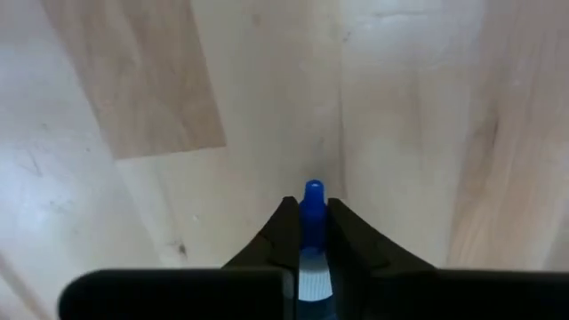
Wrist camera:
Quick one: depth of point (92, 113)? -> 4.2 inches from the camera.
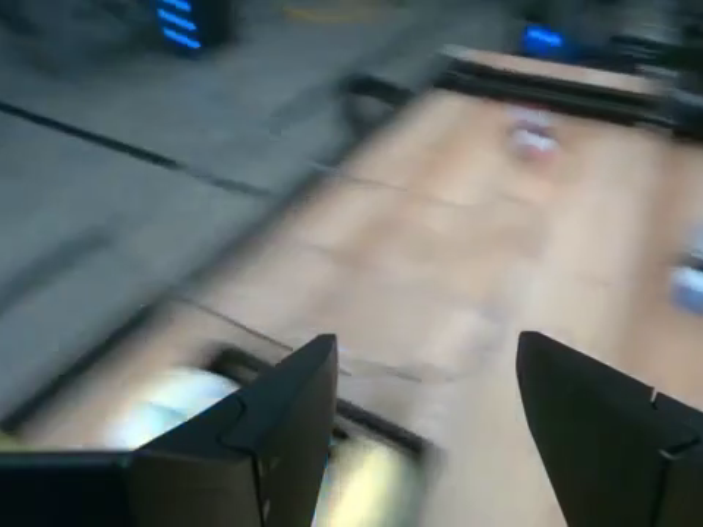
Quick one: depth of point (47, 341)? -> 59.2 inches from the camera.
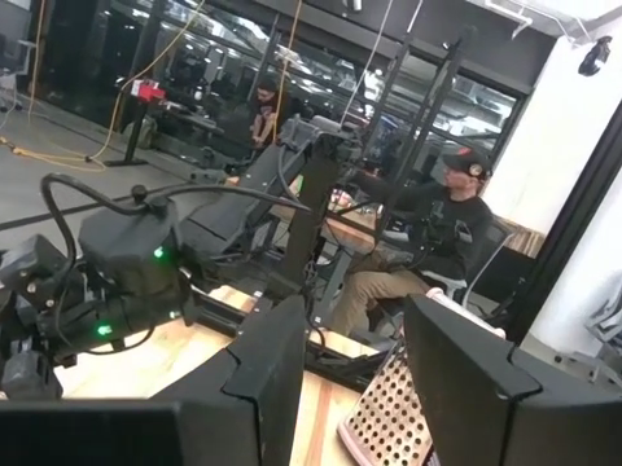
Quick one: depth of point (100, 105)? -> 193.1 inches from the camera.
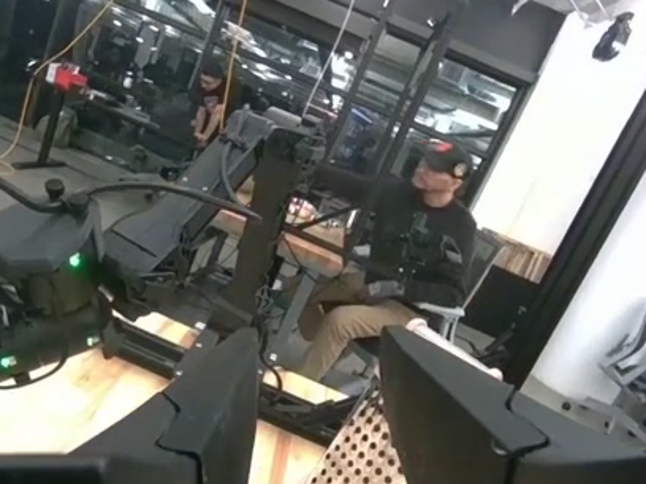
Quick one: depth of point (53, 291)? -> 13.2 inches from the camera.
